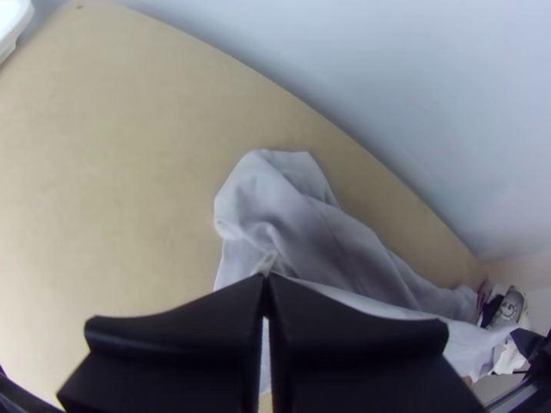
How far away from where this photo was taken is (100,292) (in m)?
0.145

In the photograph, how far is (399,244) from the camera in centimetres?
34.7

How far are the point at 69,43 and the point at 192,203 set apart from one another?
0.207 meters

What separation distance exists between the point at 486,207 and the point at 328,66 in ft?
1.852

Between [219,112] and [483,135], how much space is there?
1.503ft

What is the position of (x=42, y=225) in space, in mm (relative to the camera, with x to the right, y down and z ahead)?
(-161, 12, 130)

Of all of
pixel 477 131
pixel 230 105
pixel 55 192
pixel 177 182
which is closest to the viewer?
pixel 55 192

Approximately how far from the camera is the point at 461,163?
44.6 cm

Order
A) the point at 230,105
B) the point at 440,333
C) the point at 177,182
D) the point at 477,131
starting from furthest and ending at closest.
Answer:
the point at 477,131 → the point at 230,105 → the point at 177,182 → the point at 440,333

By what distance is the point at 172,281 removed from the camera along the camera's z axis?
0.176 m

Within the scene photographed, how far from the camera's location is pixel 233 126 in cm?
23.7

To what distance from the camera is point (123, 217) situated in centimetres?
16.7

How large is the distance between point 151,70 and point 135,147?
0.270 feet

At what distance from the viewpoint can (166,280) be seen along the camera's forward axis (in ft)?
0.571

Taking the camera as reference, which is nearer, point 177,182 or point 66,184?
point 66,184

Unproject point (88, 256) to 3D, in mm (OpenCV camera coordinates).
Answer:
(-128, 34, 146)

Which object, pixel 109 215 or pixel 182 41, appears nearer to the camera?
pixel 109 215

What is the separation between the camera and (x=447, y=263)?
44.7cm

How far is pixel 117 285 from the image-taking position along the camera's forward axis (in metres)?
0.153

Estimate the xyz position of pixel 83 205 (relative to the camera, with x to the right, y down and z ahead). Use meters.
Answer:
(-0.136, -0.002, 0.151)

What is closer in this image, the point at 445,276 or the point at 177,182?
the point at 177,182

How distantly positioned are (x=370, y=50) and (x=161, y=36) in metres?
0.271

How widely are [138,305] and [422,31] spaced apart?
1.416 ft
